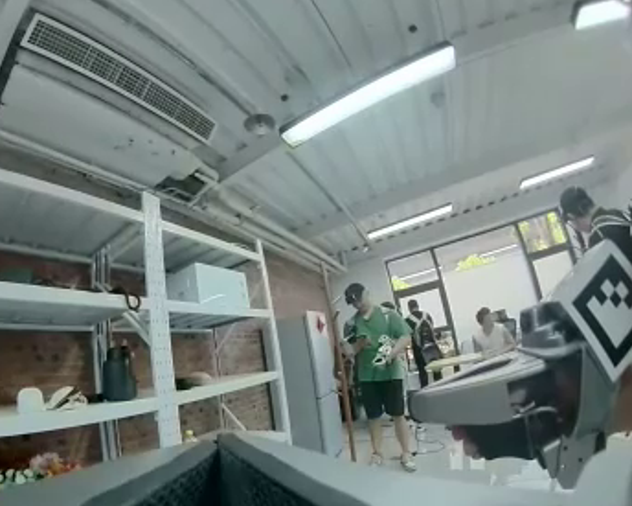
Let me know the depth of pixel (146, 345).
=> 1.50 m
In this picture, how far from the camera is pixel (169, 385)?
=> 0.93 m
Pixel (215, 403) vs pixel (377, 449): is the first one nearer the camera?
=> yes
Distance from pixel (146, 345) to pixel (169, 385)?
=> 0.76 m
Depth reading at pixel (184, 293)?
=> 1.41 m
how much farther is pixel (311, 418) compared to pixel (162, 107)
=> 0.95 m
